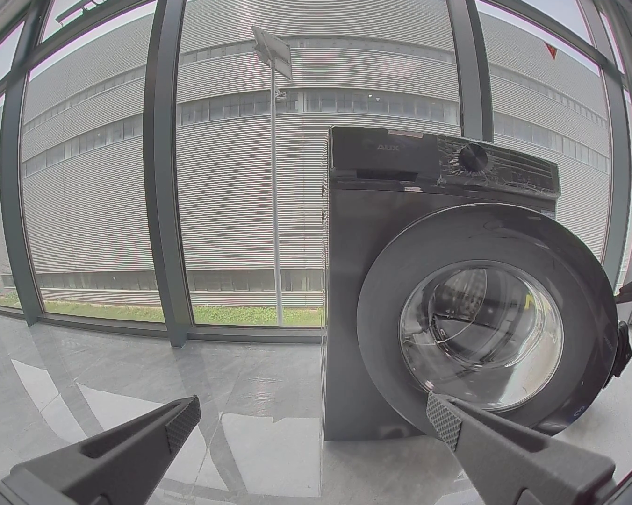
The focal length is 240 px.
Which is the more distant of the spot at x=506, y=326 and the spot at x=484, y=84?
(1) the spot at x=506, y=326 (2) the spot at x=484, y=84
(2)

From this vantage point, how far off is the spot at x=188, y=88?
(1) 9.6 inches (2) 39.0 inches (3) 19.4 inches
(2)

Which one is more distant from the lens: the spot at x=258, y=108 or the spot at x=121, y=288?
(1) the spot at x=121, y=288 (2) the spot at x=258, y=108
(1)

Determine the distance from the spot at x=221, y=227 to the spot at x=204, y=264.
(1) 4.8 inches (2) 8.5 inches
(2)

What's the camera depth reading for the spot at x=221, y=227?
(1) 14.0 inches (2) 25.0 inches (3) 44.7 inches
(3)

